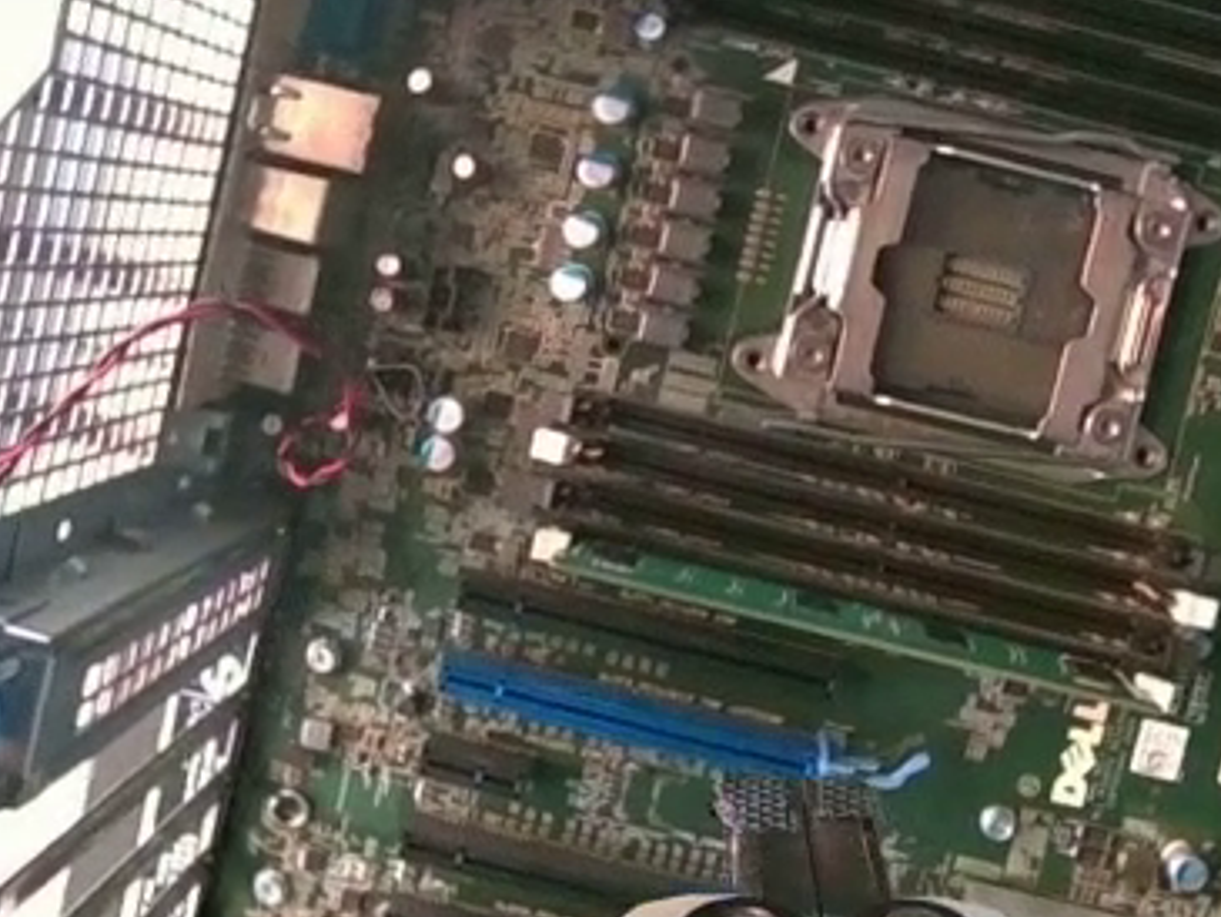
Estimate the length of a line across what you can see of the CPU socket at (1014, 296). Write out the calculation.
Physical span ≈ 8.4 cm
Opposite edges: (804, 245), (1158, 331)
Span in pixels = sqrt((1158 - 804)^2 + (331 - 245)^2) = 364 px
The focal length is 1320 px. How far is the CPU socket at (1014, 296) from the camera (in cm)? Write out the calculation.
Distance = focal length * physical span / span in pixels = 1320 * 8.4 / 364 = 30.5 cm
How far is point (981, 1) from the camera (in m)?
0.305
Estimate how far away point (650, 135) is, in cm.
31.0
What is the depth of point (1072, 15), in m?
0.304
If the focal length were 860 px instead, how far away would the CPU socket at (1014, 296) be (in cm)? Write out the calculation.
Distance = focal length * physical span / span in pixels = 860 * 8.4 / 364 = 19.8 cm
